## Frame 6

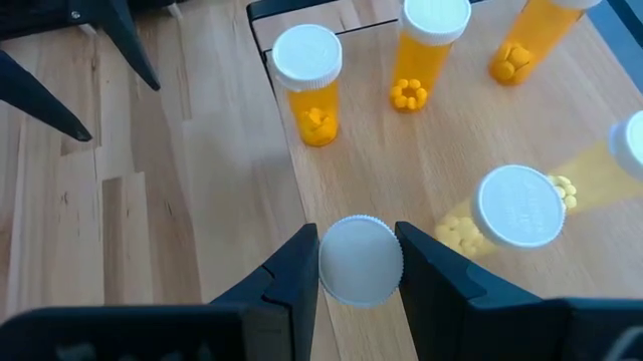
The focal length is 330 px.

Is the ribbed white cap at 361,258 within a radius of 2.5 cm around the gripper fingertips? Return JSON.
{"estimate": true}

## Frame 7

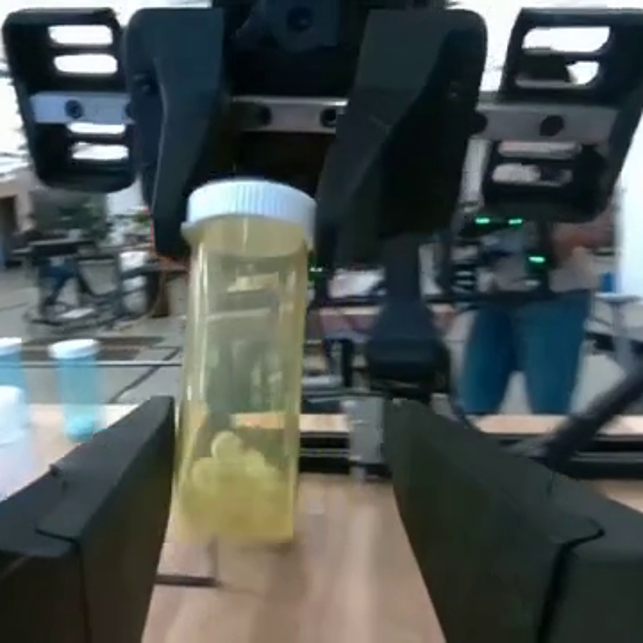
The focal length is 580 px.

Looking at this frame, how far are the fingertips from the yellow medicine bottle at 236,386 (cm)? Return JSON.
{"estimate_cm": 1.5}

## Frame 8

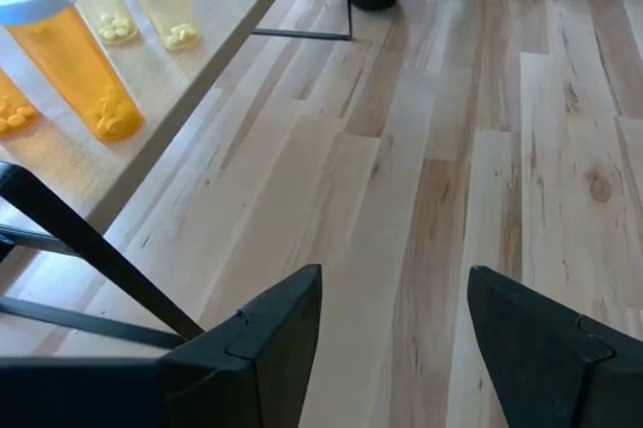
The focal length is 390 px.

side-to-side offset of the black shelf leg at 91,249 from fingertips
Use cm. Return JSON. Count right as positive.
{"right_cm": -11.9}

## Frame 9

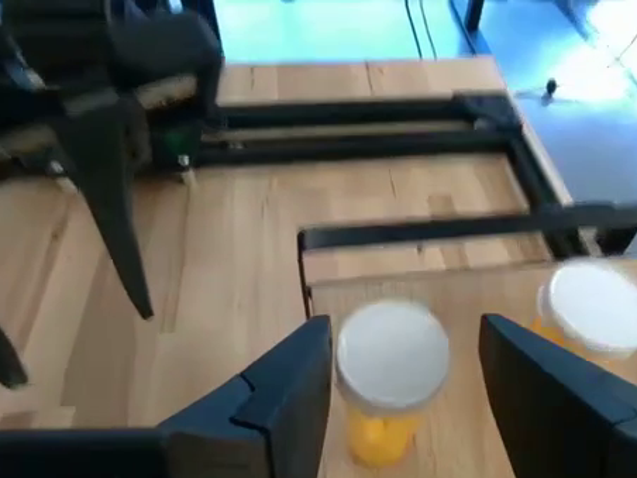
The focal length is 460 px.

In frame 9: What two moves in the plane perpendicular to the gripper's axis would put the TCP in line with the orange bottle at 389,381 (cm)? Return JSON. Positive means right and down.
{"right_cm": -0.6, "down_cm": 0.4}

